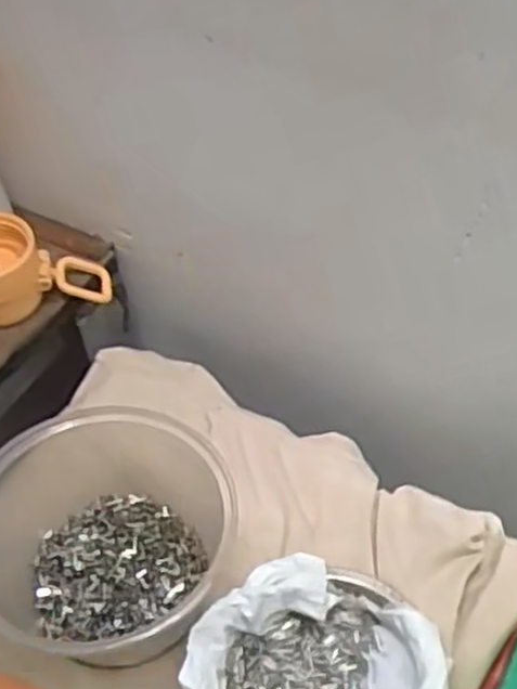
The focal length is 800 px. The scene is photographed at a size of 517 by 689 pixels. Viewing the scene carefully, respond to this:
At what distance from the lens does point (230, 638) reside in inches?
16.12

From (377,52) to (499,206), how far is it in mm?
95

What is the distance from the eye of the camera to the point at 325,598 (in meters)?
0.422

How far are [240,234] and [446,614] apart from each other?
268 mm

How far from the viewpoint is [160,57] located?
0.489 metres

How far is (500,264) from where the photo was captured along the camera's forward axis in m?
0.437

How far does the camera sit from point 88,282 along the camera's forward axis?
23.06 inches

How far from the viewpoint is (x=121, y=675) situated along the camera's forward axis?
0.422 meters

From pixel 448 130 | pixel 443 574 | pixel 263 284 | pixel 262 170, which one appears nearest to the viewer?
pixel 448 130

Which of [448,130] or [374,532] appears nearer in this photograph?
[448,130]

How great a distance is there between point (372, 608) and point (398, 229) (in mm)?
211

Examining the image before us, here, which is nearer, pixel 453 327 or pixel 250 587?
pixel 250 587

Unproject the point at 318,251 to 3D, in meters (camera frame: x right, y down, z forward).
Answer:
(0.036, -0.054, 0.499)

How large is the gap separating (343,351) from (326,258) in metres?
0.072

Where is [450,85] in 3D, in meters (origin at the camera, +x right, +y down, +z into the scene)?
(0.087, -0.115, 0.385)

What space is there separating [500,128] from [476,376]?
6.45 inches

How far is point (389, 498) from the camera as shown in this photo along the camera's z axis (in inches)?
19.53

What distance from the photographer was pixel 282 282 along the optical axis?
1.736 feet

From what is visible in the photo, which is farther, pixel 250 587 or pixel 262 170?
pixel 262 170

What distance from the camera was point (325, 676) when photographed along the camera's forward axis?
0.411 metres

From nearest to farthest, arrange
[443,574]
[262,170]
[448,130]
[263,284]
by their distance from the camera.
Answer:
[448,130], [443,574], [262,170], [263,284]

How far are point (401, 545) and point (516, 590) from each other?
7.3 centimetres

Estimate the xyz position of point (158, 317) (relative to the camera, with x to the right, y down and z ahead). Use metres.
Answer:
(-0.075, -0.018, 0.618)
